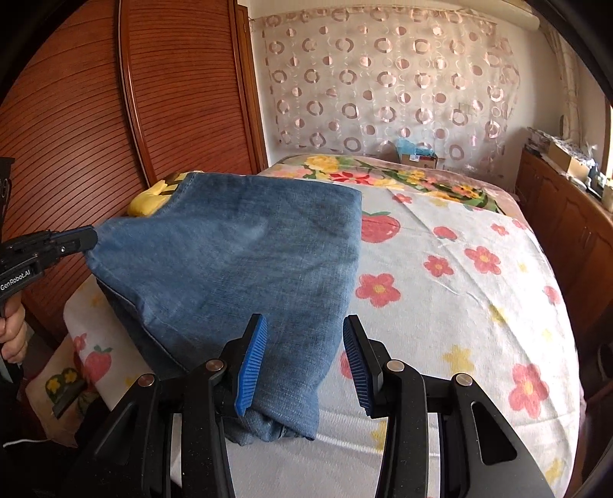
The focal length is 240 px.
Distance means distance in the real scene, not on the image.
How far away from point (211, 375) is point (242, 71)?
146.3 centimetres

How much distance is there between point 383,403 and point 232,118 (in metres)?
1.358

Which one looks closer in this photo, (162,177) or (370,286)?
(370,286)

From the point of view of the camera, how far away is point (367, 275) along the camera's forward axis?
0.262 meters

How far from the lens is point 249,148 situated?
1270 millimetres

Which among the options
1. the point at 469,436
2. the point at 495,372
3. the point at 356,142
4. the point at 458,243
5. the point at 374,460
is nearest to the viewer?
the point at 469,436

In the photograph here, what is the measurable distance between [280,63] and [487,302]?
232.2cm

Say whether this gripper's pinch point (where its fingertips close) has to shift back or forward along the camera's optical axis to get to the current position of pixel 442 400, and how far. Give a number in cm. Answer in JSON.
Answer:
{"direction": "back", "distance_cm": 6.5}

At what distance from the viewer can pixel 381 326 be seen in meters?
0.211

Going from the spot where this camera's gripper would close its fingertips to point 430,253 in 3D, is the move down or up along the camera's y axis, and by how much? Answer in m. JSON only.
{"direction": "up", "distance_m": 0.049}

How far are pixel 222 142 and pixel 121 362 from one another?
1.151 meters

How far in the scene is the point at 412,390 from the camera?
0.064m

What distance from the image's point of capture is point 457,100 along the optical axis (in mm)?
1264

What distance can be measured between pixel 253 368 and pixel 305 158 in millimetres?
1504

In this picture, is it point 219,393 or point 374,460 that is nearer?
point 219,393

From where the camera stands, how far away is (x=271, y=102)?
191.1cm

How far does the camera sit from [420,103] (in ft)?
4.743

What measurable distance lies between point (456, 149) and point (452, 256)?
1885 mm

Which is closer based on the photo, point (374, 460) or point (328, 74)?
point (374, 460)

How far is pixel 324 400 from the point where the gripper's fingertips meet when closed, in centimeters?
7.9

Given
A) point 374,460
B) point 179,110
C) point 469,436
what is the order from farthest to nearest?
point 179,110 > point 374,460 > point 469,436

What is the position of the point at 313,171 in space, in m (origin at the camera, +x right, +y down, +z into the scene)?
(0.050, -0.504, 1.263)

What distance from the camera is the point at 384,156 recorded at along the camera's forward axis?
6.158ft

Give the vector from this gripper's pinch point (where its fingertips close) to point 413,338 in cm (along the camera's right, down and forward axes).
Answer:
(10.0, 3.3, 6.9)

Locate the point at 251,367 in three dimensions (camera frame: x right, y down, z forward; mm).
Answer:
(-21, 41, 86)

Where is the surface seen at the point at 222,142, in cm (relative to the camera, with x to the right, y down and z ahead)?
(-41.8, -61.4, 106.5)

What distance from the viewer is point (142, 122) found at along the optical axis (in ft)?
2.065
